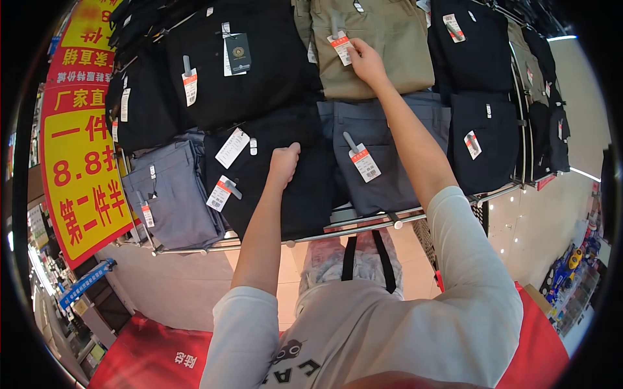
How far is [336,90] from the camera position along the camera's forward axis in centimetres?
43.5

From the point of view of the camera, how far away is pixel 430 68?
37.8 centimetres

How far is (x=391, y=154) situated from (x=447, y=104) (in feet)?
0.762

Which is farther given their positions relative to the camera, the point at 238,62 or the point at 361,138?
the point at 361,138

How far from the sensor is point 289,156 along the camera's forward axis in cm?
44.6

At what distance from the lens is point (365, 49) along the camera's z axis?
0.344 metres

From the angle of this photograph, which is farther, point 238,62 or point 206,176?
point 206,176

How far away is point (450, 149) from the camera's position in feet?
1.529

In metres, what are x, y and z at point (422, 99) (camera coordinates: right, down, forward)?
(0.302, -0.262, 0.447)

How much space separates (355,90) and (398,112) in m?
0.153

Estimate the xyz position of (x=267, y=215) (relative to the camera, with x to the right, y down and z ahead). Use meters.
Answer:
(-0.081, 0.038, 0.348)

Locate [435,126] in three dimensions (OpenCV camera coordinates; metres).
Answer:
(0.331, -0.182, 0.444)

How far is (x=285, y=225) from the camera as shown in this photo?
19.67 inches

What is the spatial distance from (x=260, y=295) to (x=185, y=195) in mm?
411

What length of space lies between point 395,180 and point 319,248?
405 mm

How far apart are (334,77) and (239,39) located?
252 mm

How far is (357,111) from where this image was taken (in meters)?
0.457

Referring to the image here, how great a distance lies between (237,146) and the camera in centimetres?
47.3

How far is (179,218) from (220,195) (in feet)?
0.620

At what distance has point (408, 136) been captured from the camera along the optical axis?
12.53 inches
